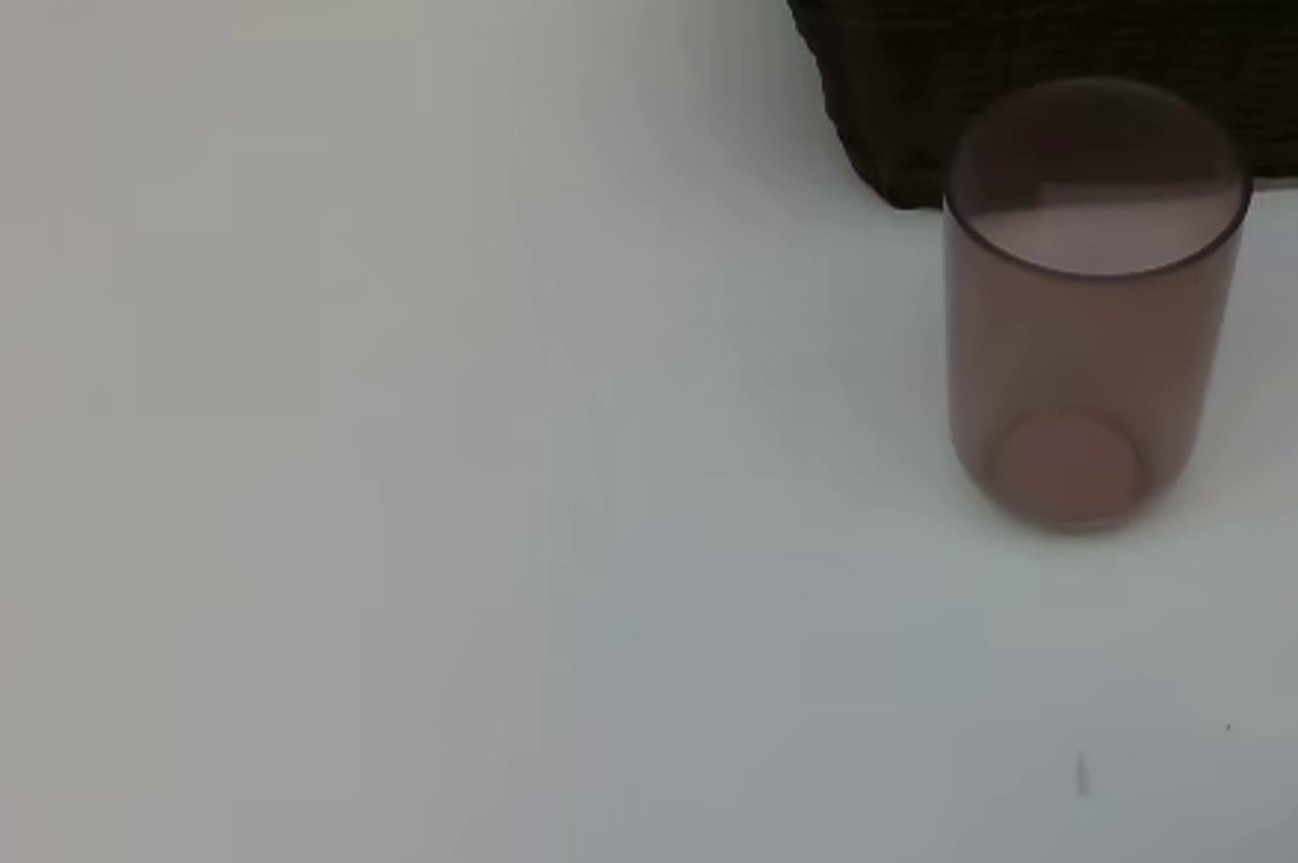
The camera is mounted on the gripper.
<question>Should a rope on the cup be pulled leftwards to centre it in the frame?</question>
<answer>yes</answer>
<question>Which side of the photo is the cup on, left or right?</question>
<answer>right</answer>
